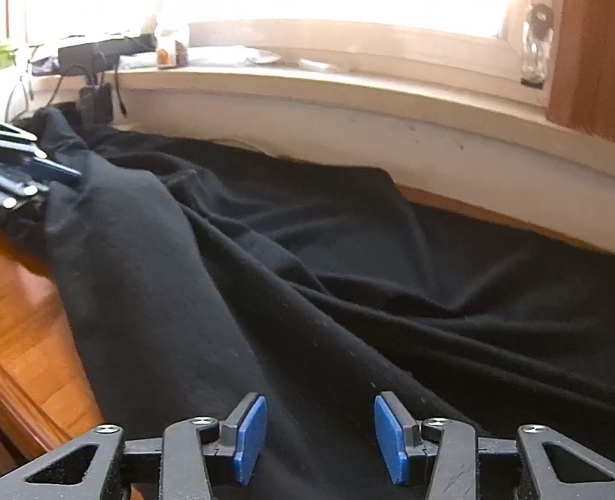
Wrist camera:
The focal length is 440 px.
Q: Would you say pixel <371, 139> is behind pixel <613, 275>, depth-wise, from the camera's view? Return a boolean.
A: true
Q: I need the actual distance from pixel <613, 275> to pixel <298, 225>, not the on-screen one. Answer in m.
A: 0.301 meters
Q: What's the camera's distance to pixel <394, 448> in m?
A: 0.095 meters
Q: Give me the direct distance from pixel <371, 139> to pixel <465, 401>. Answer in m.
A: 0.324 meters
Q: Estimate the distance from the camera to pixel <268, 187>. Answer in m.
A: 0.451 meters
